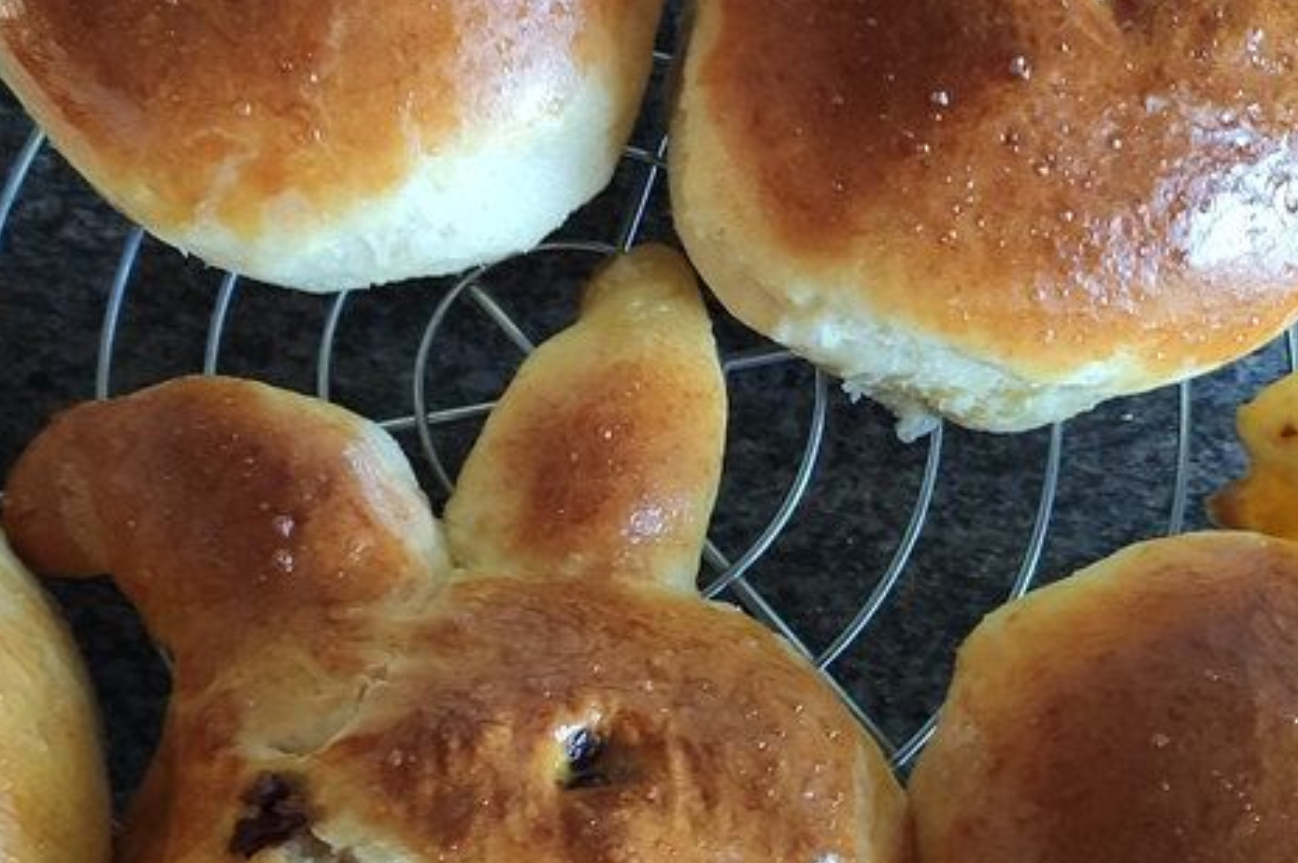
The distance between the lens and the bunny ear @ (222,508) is 26.8 cm.
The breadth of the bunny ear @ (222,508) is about 3.4 cm.
